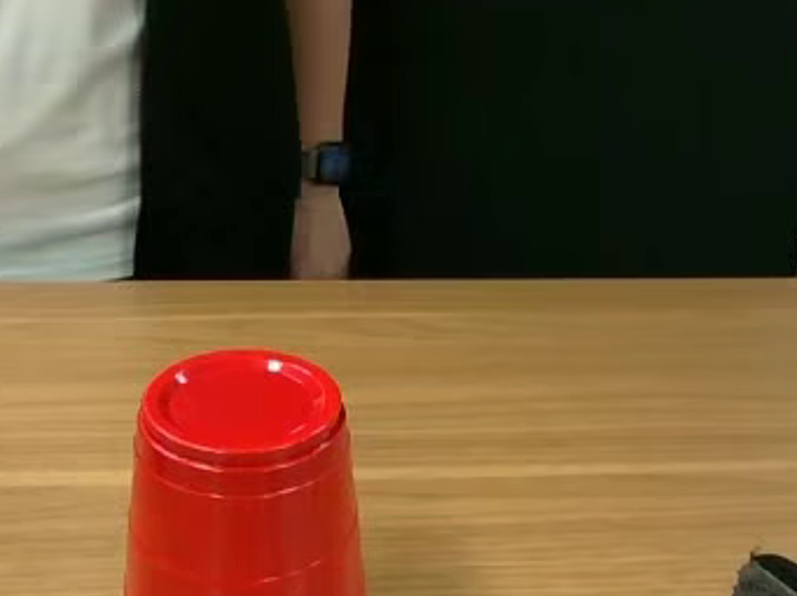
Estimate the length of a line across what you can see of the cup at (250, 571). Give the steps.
True size ≈ 7.5 cm
Edges: (127, 571), (363, 571)
Size in the image = 363 - 127 = 236 px
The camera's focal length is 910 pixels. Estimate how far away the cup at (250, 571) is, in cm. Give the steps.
Depth = focal length × true size / size in the image = 910 × 7.5 / 236 = 28.9 cm
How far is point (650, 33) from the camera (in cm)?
88.3
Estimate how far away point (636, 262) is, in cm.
98.2
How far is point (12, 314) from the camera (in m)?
0.595
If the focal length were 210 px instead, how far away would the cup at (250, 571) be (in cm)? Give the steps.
Depth = focal length × true size / size in the image = 210 × 7.5 / 236 = 6.7 cm
